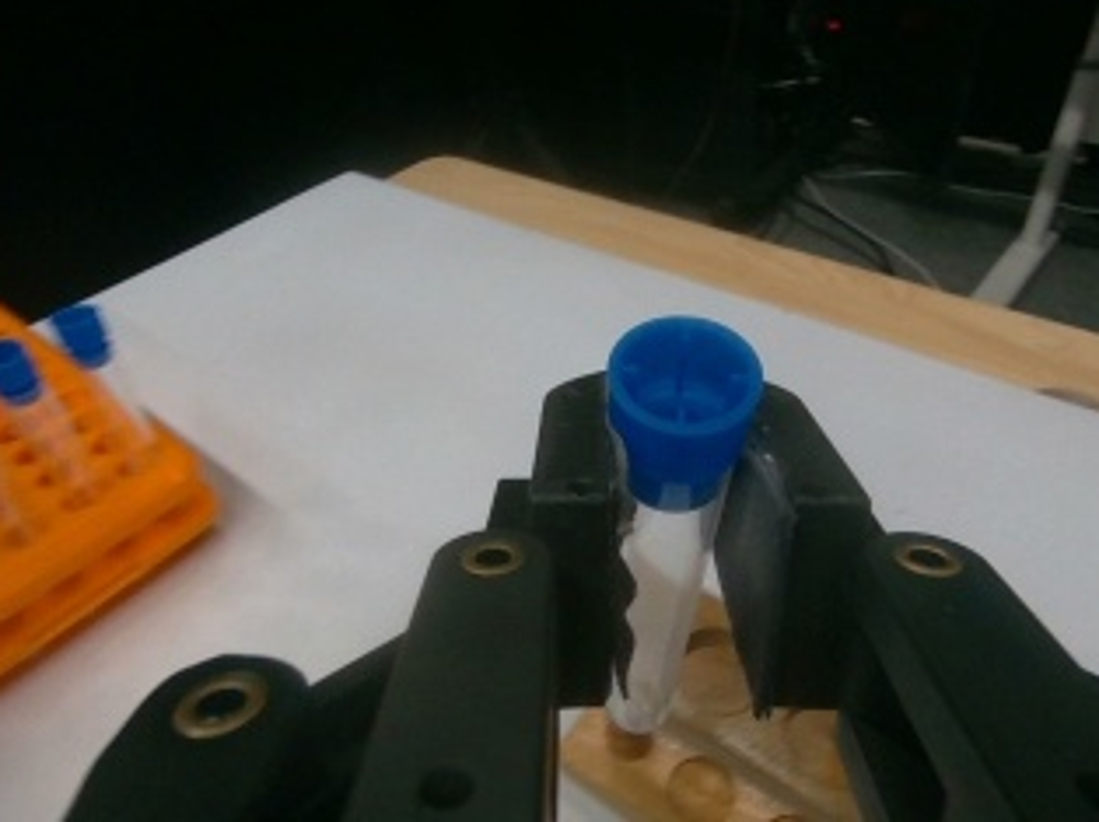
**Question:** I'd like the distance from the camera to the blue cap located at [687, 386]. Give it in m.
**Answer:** Its depth is about 0.084 metres.

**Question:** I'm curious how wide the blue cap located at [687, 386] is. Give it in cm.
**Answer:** Roughly 1.4 centimetres.

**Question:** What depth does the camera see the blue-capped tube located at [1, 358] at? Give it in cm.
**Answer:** The blue-capped tube located at [1, 358] sits about 24.9 centimetres away.

